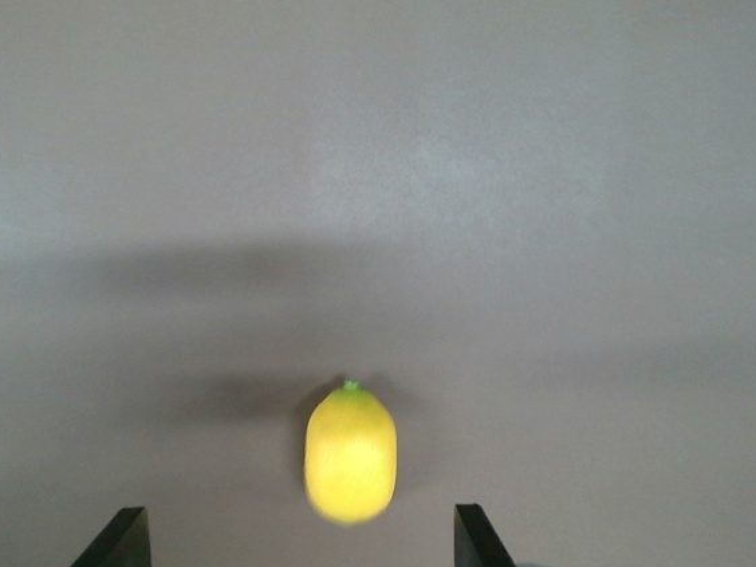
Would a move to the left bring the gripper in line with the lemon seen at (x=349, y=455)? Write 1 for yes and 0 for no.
0

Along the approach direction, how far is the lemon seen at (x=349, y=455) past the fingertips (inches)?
5.7

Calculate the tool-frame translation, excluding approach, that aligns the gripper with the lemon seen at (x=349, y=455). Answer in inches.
0.8 right / 1.4 down

